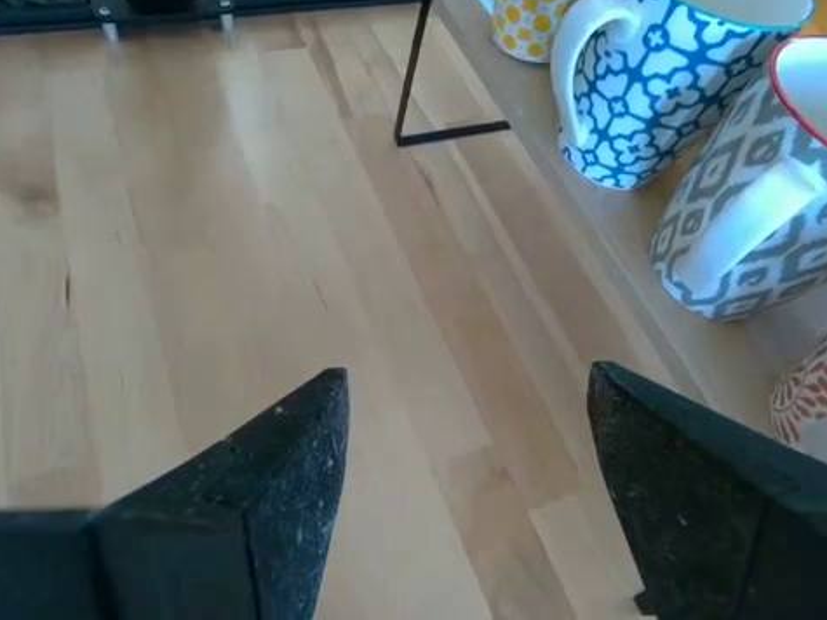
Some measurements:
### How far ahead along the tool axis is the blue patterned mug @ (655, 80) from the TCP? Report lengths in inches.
6.7 inches in the pointing direction.

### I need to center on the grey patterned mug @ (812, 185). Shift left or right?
Looks like right.

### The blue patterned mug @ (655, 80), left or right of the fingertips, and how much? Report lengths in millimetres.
Probably 97 millimetres to the right.

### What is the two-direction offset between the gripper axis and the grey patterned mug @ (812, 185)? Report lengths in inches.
The gripper should go 5.1 inches to the right and 1.1 inches up.

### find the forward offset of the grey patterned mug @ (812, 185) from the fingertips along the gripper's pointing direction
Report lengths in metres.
0.101 metres ahead.

